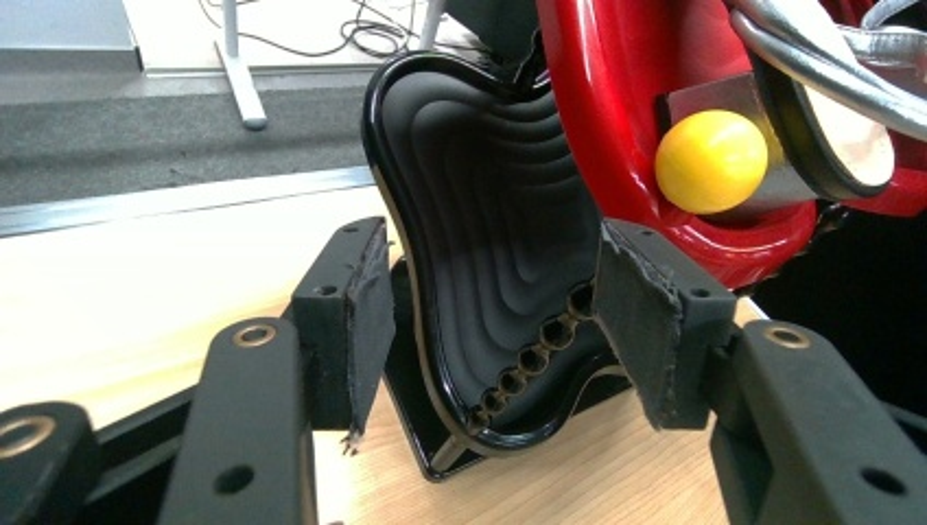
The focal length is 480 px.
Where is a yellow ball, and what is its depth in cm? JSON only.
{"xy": [713, 154], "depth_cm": 13.9}
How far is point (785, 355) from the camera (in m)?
0.067
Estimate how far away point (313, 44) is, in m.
1.851
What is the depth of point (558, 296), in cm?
39.5
